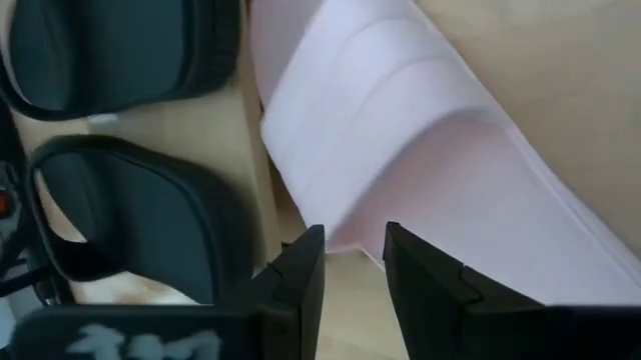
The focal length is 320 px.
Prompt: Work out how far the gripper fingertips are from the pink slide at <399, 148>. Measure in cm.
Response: It's 3.4 centimetres.

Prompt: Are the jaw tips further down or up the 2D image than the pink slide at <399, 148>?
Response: In the 2D image, the jaw tips appear further down.

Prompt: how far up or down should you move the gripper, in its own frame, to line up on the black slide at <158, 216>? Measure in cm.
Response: It's 3.0 centimetres down in the gripper's frame.

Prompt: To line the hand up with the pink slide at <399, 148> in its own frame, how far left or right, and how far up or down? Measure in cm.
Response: Go 1.7 centimetres right and 2.7 centimetres up.

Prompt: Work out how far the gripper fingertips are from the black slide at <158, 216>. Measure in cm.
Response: It's 13.4 centimetres.

